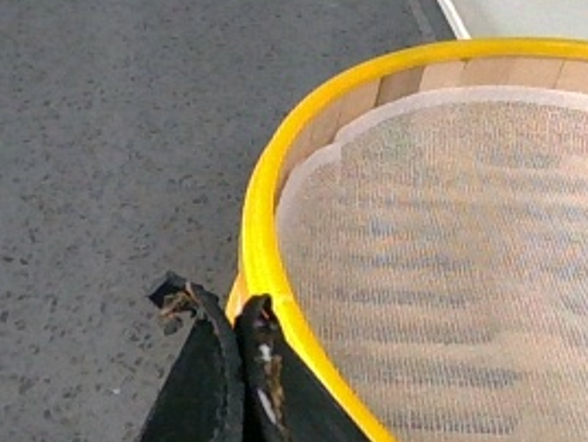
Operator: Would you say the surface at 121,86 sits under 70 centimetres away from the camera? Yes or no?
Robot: yes
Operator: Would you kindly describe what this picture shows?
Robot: A black gripper is beside a round, yellow-rimmed wooden basket lined with pale mesh cloth, on a dark grey speckled surface.
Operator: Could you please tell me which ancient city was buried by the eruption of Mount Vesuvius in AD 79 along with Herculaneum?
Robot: The ancient city of Pompeii was buried by that eruption.
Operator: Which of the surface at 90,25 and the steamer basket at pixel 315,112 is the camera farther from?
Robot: the surface at 90,25
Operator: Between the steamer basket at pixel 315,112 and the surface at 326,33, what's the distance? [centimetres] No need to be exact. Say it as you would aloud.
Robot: twenty centimetres
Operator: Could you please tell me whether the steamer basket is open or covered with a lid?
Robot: Open, with no lid
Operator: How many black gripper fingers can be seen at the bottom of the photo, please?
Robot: Two
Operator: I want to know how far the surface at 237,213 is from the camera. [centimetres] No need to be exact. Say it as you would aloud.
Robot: thirty-two centimetres
